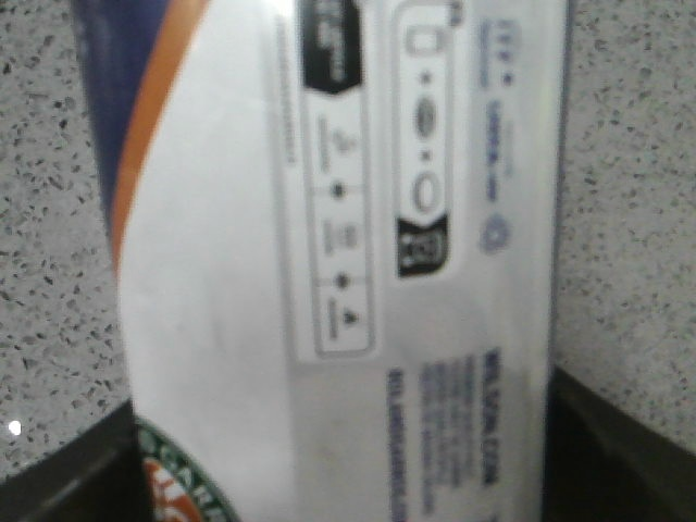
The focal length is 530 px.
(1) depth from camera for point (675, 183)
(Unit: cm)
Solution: 17 cm
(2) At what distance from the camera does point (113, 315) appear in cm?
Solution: 15 cm
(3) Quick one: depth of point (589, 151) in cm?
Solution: 17 cm
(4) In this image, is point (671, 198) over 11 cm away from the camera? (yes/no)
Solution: yes
